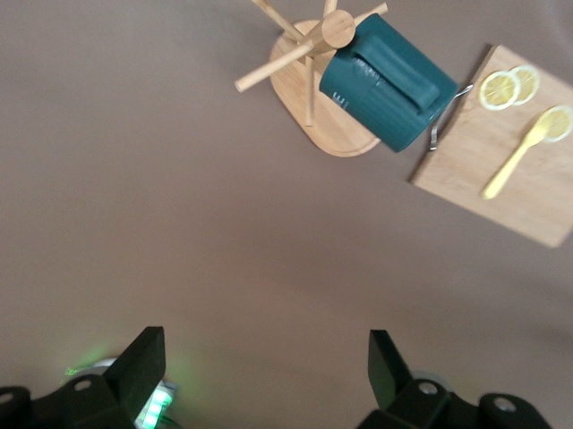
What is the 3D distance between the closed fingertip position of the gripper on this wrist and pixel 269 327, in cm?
56.2

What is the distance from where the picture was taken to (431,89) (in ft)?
0.85

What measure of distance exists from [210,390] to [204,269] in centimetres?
30.7

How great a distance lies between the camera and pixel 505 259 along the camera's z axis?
0.68 meters

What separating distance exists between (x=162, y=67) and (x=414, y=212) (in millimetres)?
478

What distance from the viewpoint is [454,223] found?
0.64 meters

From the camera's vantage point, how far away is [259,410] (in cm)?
79.2

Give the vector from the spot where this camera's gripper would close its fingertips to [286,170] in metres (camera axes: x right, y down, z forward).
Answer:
(0.005, -0.142, 0.414)

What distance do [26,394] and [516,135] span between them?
67.5 centimetres

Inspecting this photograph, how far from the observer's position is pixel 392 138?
0.30 metres

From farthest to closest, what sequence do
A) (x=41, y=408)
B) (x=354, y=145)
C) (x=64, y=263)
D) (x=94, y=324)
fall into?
(x=94, y=324), (x=64, y=263), (x=354, y=145), (x=41, y=408)

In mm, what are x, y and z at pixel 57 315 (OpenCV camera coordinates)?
(-441, 186, 656)

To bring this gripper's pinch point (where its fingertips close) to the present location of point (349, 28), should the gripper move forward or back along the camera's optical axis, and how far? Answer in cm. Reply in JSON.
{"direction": "forward", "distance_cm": 8.2}

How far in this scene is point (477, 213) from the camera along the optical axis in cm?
61.9

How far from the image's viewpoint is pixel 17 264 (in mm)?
609

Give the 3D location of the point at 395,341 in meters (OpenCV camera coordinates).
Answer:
(0.227, 0.265, 0.741)

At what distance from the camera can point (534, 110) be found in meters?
0.55

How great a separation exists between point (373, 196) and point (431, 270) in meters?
0.20

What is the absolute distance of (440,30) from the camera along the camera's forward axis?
51.2 cm

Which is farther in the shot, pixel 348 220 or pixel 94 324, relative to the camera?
pixel 94 324

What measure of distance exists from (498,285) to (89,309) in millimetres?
809

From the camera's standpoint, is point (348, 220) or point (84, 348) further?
point (84, 348)

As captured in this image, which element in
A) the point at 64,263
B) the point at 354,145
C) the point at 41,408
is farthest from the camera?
the point at 64,263

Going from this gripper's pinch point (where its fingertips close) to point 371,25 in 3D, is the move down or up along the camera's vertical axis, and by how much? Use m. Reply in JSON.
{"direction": "up", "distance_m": 0.212}

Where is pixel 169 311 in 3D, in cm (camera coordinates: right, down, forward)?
(-23.2, 18.1, 67.0)

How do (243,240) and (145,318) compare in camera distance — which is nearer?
(243,240)

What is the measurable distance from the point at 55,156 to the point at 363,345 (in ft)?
2.21
